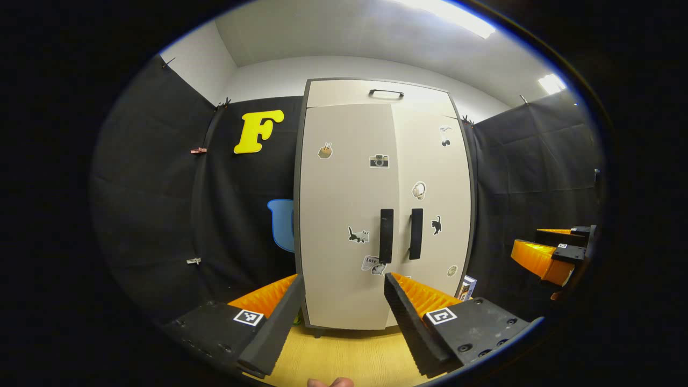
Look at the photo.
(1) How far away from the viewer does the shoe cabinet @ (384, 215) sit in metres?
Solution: 0.407 m
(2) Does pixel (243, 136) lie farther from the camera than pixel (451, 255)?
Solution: yes
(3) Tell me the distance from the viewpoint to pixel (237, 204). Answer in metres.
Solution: 0.821 m
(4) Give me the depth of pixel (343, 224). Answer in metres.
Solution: 0.427 m
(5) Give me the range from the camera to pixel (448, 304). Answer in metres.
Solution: 0.074 m
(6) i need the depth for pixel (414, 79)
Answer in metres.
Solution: 0.958 m
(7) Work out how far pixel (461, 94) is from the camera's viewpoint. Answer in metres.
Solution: 0.954 m
